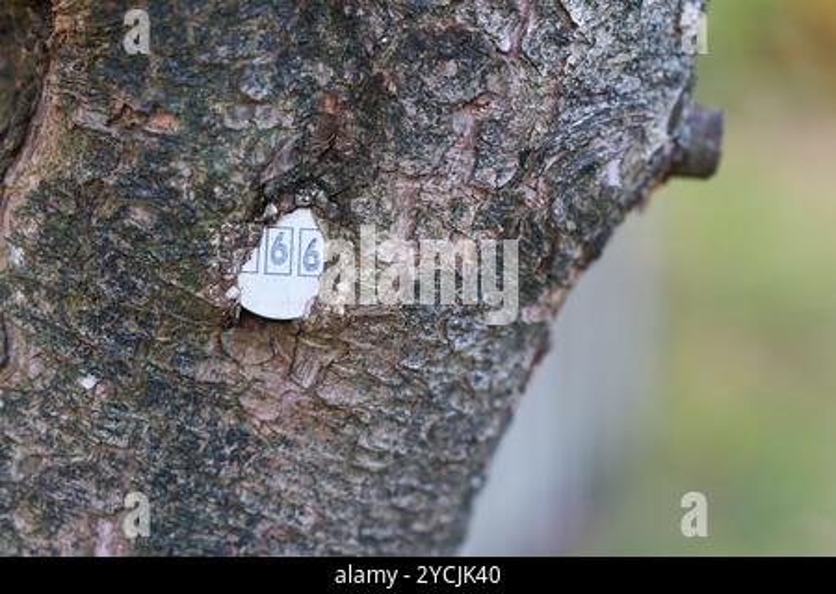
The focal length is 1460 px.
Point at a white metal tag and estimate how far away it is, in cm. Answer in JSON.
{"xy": [285, 268], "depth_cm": 36.1}
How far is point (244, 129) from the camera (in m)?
0.34
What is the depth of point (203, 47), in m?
0.34
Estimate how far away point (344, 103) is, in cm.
35.1
